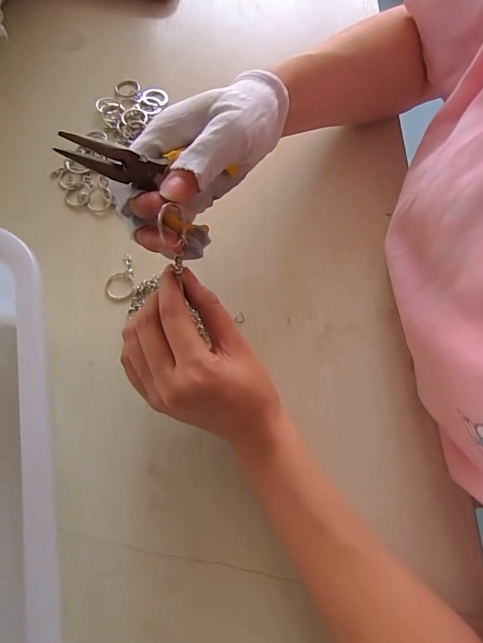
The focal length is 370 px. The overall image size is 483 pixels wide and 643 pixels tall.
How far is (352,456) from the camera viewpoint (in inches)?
10.73

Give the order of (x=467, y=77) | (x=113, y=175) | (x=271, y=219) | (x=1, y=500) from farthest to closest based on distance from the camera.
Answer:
(x=271, y=219), (x=1, y=500), (x=467, y=77), (x=113, y=175)

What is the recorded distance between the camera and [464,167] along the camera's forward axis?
22.4 cm

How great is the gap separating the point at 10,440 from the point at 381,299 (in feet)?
1.056

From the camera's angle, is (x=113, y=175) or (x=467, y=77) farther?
(x=467, y=77)

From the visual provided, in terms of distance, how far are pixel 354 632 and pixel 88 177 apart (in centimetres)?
39.4

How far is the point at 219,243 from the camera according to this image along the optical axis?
32.2cm

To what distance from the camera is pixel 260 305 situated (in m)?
0.315

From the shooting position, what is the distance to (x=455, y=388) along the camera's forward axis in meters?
0.225

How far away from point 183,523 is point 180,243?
19.8 centimetres

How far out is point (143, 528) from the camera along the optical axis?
0.263 m

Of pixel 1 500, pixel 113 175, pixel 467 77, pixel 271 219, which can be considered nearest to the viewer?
pixel 113 175

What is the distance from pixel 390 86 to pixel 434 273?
7.94 inches

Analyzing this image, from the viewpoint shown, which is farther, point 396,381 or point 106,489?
point 396,381

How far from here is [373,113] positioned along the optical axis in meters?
0.355

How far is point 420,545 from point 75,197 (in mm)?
400

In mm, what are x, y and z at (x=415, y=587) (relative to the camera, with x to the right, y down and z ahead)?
(105, 161, 225)

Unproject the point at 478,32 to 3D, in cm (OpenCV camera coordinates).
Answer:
(16.6, -20.2, 26.0)

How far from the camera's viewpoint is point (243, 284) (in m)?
0.318

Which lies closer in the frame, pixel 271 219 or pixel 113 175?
pixel 113 175

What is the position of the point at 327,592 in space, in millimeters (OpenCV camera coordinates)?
(49, 156, 215)

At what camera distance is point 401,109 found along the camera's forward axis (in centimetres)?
36.9

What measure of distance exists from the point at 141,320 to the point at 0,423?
157 mm
